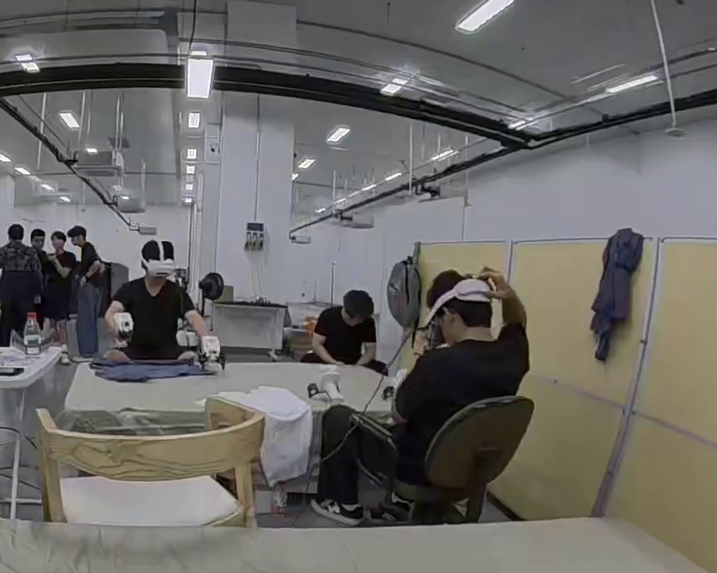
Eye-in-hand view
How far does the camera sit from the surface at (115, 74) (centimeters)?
534.4
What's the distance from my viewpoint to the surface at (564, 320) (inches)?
87.2
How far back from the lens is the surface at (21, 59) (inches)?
200.0
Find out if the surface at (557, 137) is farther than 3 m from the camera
Yep
